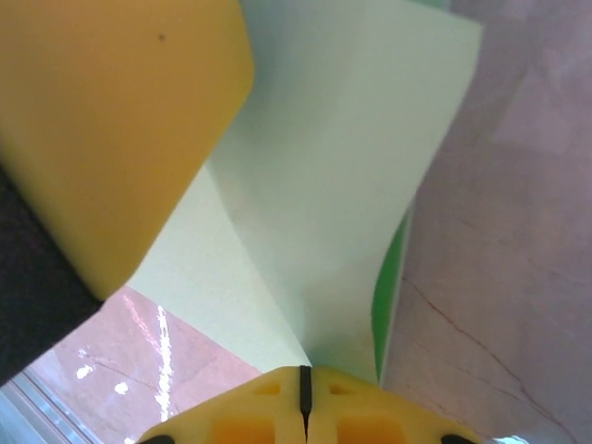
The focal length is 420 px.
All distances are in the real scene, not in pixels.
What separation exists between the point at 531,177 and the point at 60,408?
27.5 centimetres

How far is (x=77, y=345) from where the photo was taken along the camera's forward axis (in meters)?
0.19

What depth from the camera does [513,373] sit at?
0.07 m

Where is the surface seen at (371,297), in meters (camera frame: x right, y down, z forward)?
(0.015, 0.014, 0.080)

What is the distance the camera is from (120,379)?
17.2 cm

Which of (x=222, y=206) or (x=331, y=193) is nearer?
(x=331, y=193)

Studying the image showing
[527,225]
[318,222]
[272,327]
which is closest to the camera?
[527,225]

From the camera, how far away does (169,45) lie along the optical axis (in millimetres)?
47

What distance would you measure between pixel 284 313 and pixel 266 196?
29 millimetres

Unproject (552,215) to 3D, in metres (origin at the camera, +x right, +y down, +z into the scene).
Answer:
(0.036, -0.001, 0.058)

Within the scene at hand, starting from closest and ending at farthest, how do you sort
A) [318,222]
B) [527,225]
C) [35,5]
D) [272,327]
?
[35,5]
[527,225]
[318,222]
[272,327]

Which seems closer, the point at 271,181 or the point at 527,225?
the point at 527,225

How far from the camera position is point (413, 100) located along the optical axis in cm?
6.4

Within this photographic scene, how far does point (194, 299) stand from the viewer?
0.12 metres

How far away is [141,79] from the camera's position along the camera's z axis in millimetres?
45

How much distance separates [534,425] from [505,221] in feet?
0.12

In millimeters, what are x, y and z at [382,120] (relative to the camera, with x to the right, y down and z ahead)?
(14, -16, 67)

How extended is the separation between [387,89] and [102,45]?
0.04m

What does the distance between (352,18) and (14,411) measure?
1.199 feet

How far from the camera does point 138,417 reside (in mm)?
176

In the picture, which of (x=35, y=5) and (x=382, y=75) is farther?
(x=382, y=75)

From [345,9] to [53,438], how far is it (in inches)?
12.47

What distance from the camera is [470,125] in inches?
2.38
